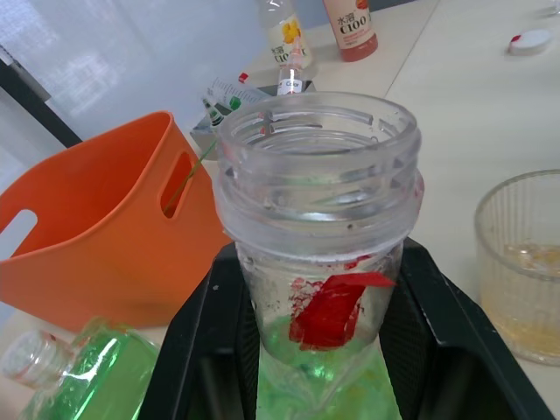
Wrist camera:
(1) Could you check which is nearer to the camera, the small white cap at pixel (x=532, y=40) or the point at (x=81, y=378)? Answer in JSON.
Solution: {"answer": "point at (x=81, y=378)"}
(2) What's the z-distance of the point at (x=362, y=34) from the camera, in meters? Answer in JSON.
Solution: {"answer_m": 0.540}
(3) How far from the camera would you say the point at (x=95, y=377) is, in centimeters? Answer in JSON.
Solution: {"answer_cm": 23.6}
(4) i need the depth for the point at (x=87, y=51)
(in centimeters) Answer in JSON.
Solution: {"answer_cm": 66.4}
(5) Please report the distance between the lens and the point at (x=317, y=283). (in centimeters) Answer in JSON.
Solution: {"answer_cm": 6.1}
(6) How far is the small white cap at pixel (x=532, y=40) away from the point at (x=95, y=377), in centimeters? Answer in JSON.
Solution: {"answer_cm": 54.3}
